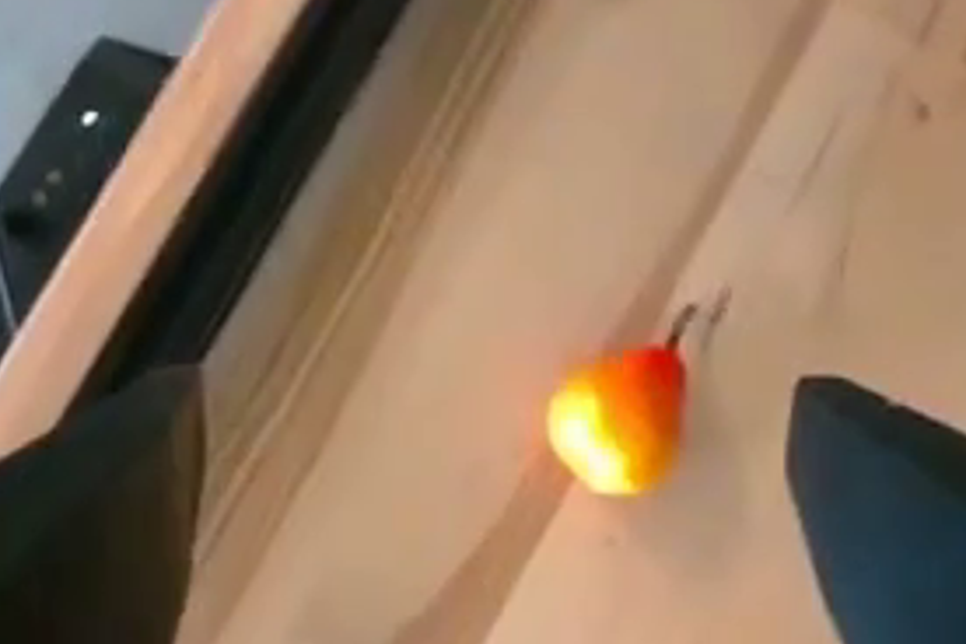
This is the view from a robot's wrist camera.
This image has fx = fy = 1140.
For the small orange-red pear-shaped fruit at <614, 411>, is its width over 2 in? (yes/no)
No
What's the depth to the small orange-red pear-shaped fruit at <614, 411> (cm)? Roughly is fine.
26 cm
